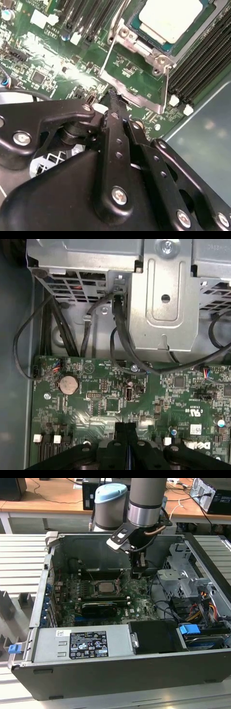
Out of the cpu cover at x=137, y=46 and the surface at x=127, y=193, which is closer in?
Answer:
the surface at x=127, y=193
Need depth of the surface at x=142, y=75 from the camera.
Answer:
0.202 m
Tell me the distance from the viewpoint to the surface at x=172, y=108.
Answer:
0.224 m
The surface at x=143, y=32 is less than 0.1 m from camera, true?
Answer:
no
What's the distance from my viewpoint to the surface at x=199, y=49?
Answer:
0.189 m
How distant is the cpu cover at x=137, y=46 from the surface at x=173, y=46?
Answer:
0.034 m
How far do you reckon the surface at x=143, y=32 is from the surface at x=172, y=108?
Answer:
0.092 m
